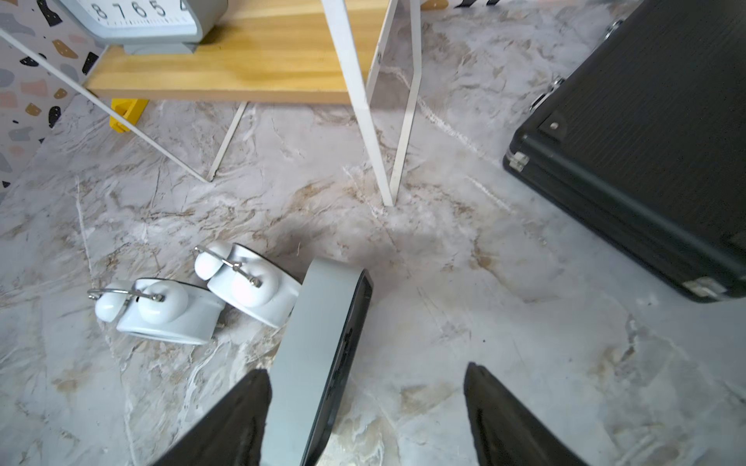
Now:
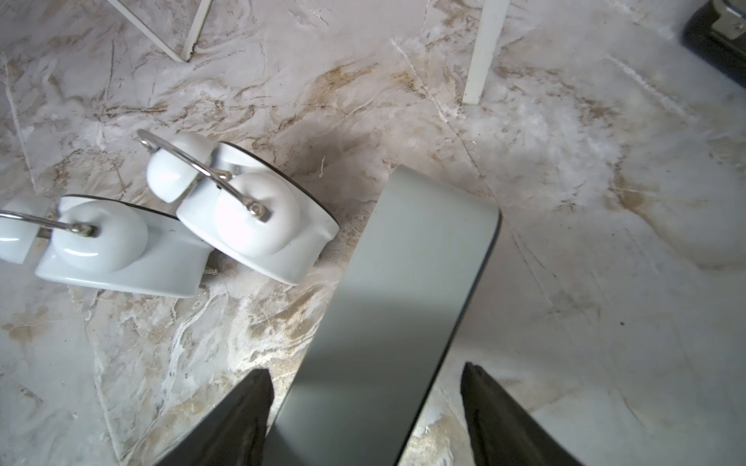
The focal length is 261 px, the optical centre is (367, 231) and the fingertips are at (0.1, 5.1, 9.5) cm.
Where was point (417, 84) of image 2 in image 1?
[358, 194]
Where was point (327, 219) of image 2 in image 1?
[295, 284]
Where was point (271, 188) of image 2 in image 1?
[262, 269]
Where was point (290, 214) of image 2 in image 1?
[273, 283]
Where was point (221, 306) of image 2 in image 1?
[226, 351]
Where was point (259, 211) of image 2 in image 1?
[255, 282]
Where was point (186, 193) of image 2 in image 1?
[215, 274]
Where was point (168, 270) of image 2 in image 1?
[196, 322]
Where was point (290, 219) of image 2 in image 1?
[272, 285]
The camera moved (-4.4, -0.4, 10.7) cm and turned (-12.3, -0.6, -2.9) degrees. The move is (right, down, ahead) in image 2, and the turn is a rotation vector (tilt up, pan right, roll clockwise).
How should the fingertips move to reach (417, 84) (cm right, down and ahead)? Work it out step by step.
In image 1: (358, 194)
Lens distortion: small
Without the rotation = (358, 194) rotated by (12.3, 0.6, 2.9) degrees = (364, 134)
Parallax in x = 364 - 417 = -53 px
Pixels from centre = 364 - 367 = -3 px
Depth = (focal length * move right - pixels from centre * move ahead) / parallax = (261 * (-4.4) - (-3) * 10.7) / (-53) = (-1148.4 - (-32.1)) / (-53) = -1116.3 / (-53) = 21.1 cm
Right of the camera ≈ 4.0 cm
Down from the camera ≈ -11.1 cm
Offset = (right, down, depth) - fingertips = (4.0, -11.1, 21.1) - (0.1, 5.1, 9.5) = (3.9, -16.2, 11.6) cm
Is that point where the fingertips would close? no
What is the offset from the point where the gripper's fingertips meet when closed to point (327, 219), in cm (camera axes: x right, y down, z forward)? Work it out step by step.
In image 1: (295, 284)
Lens distortion: small
Without the rotation = (295, 284) rotated by (12.3, 0.6, 2.9) degrees = (298, 224)
Parallax in x = 298 - 327 = -29 px
Pixels from centre = 298 - 367 = -69 px
Depth = (focal length * move right - pixels from centre * move ahead) / parallax = (261 * (-4.4) - (-69) * 10.7) / (-29) = (-1148.4 - (-738.3)) / (-29) = -410.1 / (-29) = 14.1 cm
Right of the camera = (x - centre x) * depth / focal length = (327 - 367) * 14.1 / 261 = -2.2 cm
Down from the camera = (y - centre y) * depth / focal length = (219 - 231) * 14.1 / 261 = -0.6 cm
Offset = (right, down, depth) - fingertips = (-2.2, -0.6, 14.1) - (0.1, 5.1, 9.5) = (-2.3, -5.7, 4.6) cm
Is that point where the fingertips would close? no
